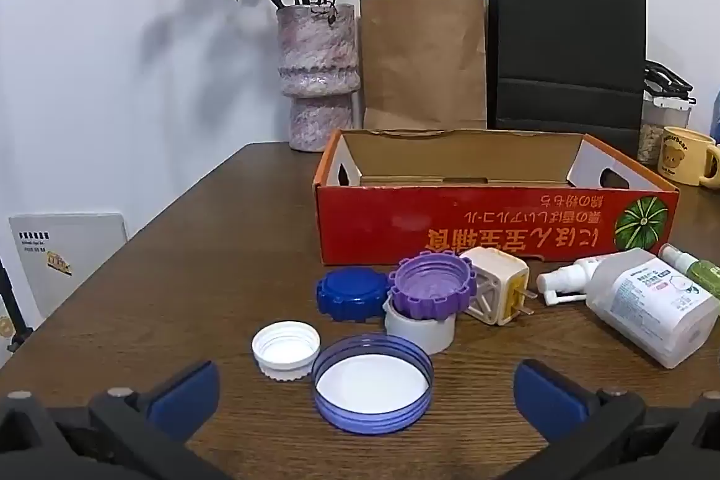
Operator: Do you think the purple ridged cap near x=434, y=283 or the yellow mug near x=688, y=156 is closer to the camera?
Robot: The purple ridged cap is nearer the lens.
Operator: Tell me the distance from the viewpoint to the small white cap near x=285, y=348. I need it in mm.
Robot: I'd estimate 274 millimetres.
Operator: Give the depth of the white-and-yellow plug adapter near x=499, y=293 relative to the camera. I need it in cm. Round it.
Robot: Maybe 30 centimetres.
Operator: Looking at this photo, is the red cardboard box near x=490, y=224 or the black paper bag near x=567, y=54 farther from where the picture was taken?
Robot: It's the black paper bag.
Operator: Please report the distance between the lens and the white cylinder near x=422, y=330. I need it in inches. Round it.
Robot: It's about 11 inches away.
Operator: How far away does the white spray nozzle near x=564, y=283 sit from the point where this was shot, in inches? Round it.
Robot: Looks like 13 inches.
